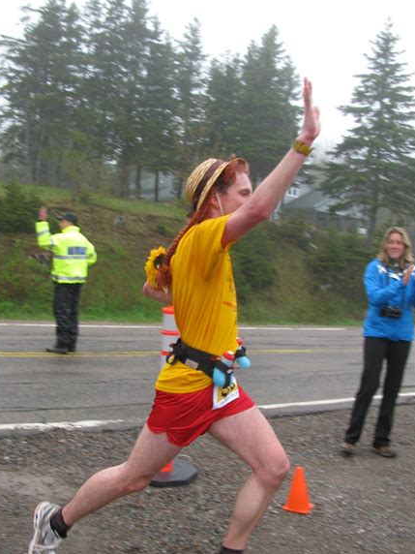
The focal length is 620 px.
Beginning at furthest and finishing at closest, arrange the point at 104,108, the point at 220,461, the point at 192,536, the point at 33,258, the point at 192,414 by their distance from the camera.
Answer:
the point at 104,108 > the point at 33,258 > the point at 220,461 > the point at 192,536 > the point at 192,414

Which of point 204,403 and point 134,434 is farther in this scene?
point 134,434

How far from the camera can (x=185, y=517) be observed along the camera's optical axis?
158 inches

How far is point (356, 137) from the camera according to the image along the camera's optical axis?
122 feet

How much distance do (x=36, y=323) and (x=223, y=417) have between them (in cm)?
1134

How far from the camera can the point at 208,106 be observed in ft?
123

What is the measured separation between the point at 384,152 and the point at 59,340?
31331 millimetres

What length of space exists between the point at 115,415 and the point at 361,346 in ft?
34.9

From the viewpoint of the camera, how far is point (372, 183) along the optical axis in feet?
124

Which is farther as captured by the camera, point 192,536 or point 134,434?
point 134,434

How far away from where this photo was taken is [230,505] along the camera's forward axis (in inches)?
168

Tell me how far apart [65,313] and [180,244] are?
7001 millimetres

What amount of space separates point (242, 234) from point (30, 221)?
760 inches

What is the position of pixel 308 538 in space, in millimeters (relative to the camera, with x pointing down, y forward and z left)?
(1661, 3951, -641)

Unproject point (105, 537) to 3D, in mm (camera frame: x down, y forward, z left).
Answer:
(1520, 3619, 594)

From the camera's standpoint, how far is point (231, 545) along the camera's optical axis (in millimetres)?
2976

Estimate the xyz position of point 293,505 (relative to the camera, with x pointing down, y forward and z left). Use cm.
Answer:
(159, 434, -60)

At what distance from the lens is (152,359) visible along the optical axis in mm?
10218

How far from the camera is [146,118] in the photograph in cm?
3748

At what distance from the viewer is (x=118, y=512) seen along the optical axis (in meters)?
3.95

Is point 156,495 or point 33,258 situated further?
point 33,258

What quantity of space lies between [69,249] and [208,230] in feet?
23.9

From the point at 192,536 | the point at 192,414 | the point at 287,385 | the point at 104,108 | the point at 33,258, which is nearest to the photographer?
the point at 192,414
